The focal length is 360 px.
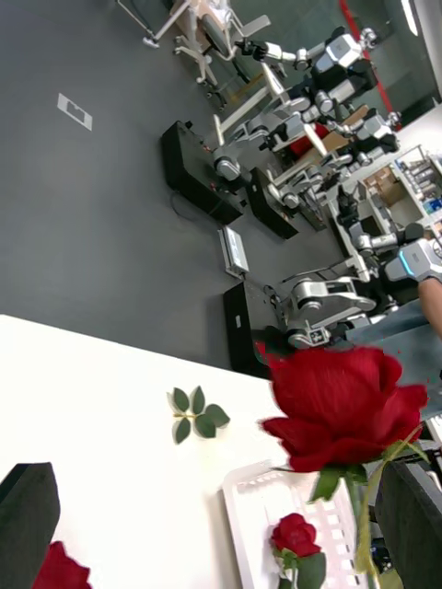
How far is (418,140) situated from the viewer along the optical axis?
5.233 metres

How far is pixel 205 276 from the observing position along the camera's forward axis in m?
2.404

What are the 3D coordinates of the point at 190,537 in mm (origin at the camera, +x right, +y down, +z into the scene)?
(-42, 355, 523)

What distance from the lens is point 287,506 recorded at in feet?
2.348

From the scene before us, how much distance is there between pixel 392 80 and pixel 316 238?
8.451 feet

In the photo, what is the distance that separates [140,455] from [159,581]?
15.4 centimetres

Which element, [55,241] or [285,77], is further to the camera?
[285,77]

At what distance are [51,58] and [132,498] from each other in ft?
8.345

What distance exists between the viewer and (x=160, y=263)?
2.089m

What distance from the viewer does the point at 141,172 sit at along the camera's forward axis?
2370mm

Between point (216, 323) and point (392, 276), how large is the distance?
1.045 metres

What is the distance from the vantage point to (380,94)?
5.344 meters

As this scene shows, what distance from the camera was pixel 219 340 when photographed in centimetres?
218.8

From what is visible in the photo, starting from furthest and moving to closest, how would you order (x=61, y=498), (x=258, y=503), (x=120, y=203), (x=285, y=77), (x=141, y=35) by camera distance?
(x=285, y=77)
(x=141, y=35)
(x=120, y=203)
(x=258, y=503)
(x=61, y=498)

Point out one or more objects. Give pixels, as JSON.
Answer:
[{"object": "bloom", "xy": [336, 406]}]

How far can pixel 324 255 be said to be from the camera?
16.964ft

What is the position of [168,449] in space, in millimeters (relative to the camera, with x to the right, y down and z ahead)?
(-79, 244, 566)

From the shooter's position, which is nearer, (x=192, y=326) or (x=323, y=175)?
(x=192, y=326)
